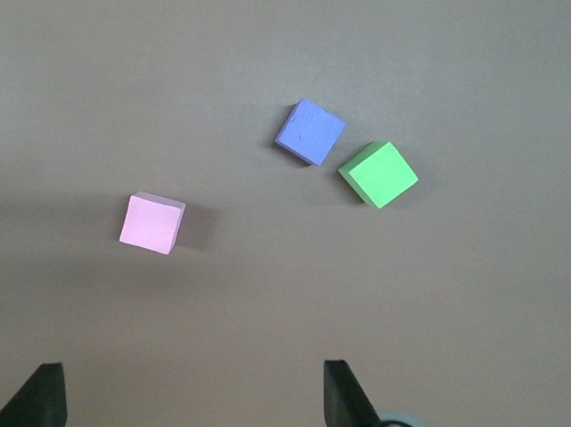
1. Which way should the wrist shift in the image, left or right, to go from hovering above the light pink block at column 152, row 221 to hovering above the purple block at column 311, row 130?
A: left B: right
B
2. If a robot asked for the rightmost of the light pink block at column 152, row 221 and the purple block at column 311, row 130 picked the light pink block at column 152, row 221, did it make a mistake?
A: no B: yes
B
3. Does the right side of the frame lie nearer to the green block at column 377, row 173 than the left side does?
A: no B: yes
B
